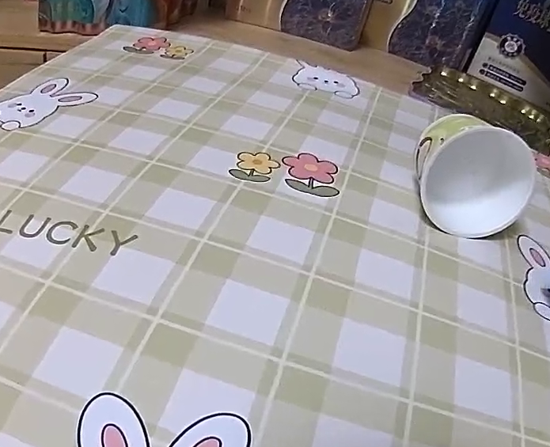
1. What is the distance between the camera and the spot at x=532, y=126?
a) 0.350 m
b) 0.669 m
b
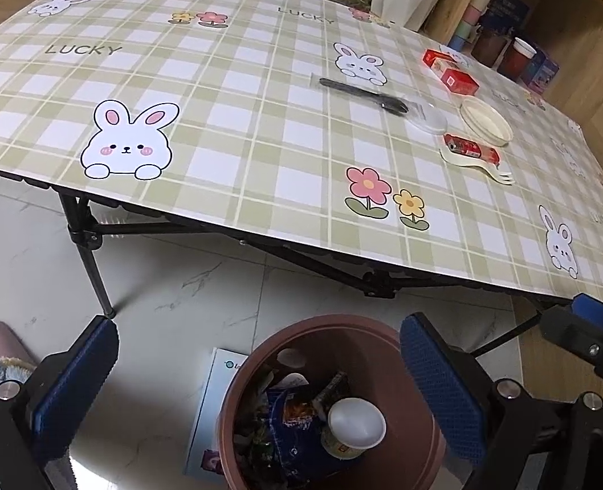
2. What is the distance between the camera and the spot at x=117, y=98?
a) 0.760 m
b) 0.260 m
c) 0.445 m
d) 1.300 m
b
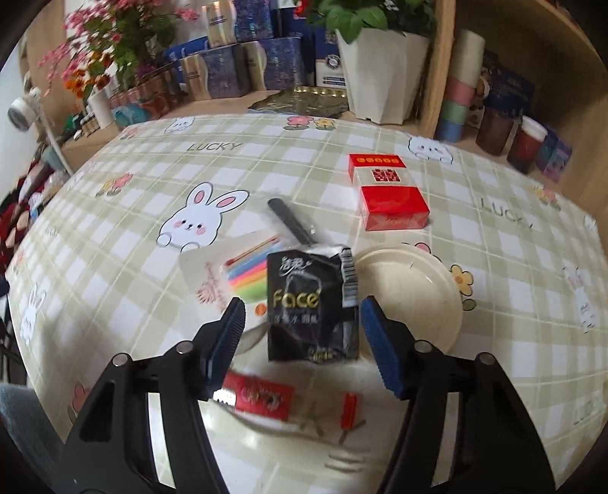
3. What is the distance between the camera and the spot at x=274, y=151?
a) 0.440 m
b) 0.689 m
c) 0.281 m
c
